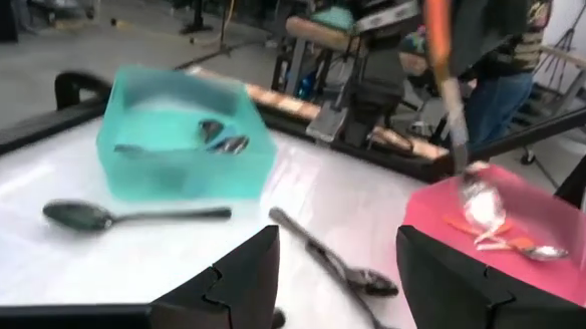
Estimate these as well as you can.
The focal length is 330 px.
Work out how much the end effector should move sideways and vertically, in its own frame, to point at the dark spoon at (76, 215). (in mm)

Shift 222 millimetres left and 72 millimetres down.

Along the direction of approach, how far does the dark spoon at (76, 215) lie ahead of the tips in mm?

169 millimetres more.

